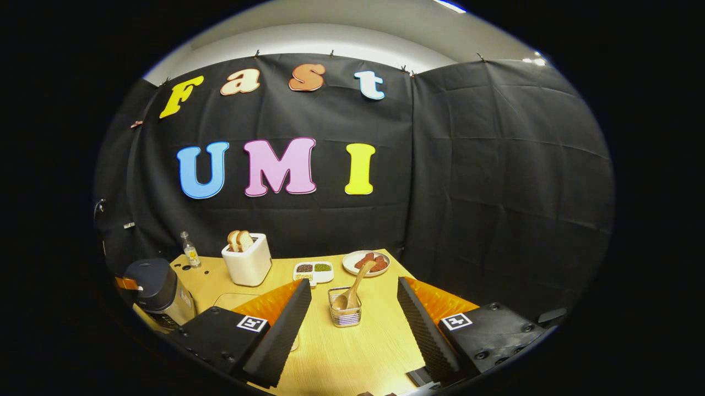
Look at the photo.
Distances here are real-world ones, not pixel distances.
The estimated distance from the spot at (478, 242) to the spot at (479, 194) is 273 millimetres.
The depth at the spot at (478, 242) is 717 millimetres.
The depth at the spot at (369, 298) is 501 millimetres.
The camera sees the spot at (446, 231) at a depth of 896 millimetres.
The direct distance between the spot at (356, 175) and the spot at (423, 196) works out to 445 millimetres.
